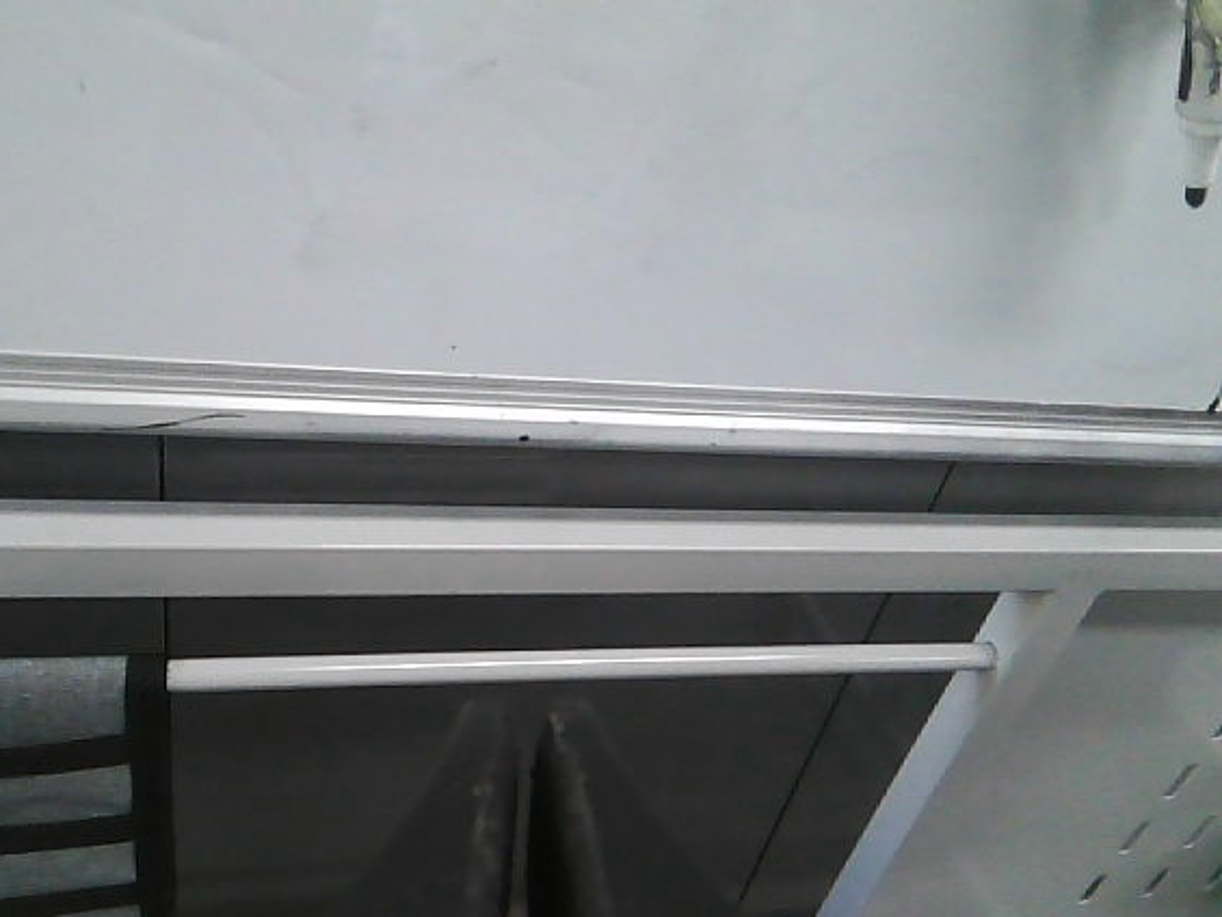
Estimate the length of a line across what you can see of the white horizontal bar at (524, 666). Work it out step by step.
True size ≈ 29.1 cm
Edge pixels: (167, 676), (995, 654)
Size in pixels = √((995 − 167)² + (676 − 654)²) = 828 px
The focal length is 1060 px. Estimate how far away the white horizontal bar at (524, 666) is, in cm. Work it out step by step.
Distance from the camera = focal length × true size ÷ size in pixels = 1060 × 29.1 ÷ 828 = 37.3 cm
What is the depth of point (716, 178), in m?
0.257
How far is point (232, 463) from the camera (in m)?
0.286
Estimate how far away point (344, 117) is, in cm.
23.2
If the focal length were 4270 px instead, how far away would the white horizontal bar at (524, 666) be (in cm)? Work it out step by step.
Distance from the camera = focal length × true size ÷ size in pixels = 4270 × 29.1 ÷ 828 = 150.1 cm
